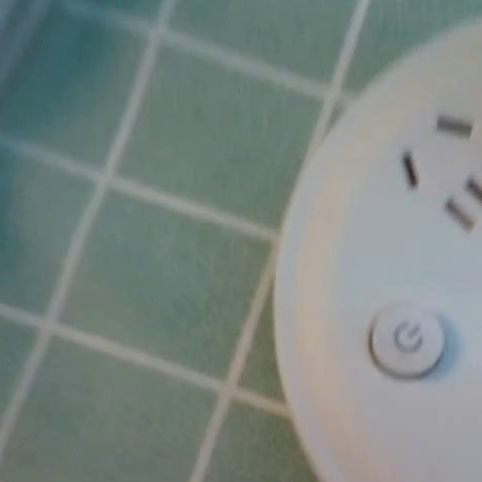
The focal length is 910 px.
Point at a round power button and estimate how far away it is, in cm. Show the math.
Location: (409, 335)
Edge pixels: (370, 341), (445, 341)
Size in pixels = 445 - 370 = 75 px
Actual size ≈ 1.5 cm
Distance from the camera = focal length * actual size / size in pixels = 910 * 1.5 / 75 = 18.2 cm
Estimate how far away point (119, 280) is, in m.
0.222
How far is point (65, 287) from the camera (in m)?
0.222
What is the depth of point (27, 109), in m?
0.230
